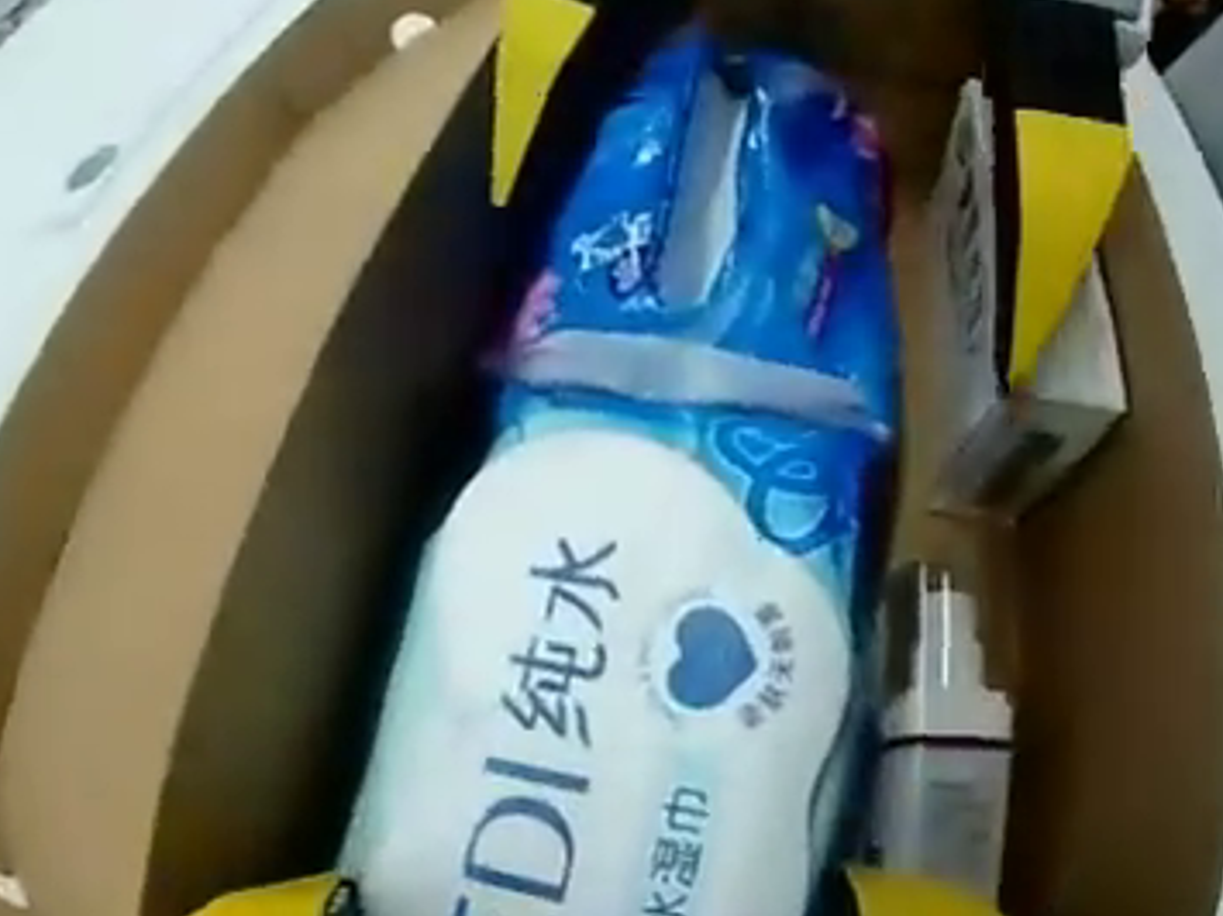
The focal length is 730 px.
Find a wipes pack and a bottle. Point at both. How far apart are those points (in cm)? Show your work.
Wipes pack: pixel (597, 814), depth ~ 11.1 cm
Bottle: pixel (949, 728), depth ~ 13.5 cm
Offset in the image plane ~ 7.4 cm
Depth offset = 13.5 - 11.1 = 2.4 cm
Total distance = sqrt(offset in the image plane**2 + depth offset**2) = sqrt(7.4**2 + 2.4**2) = 7.8 cm
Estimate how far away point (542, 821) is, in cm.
11.2
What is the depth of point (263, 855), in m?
0.112
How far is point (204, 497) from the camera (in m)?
0.122
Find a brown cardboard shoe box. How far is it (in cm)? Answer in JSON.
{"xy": [239, 439], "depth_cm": 12.1}
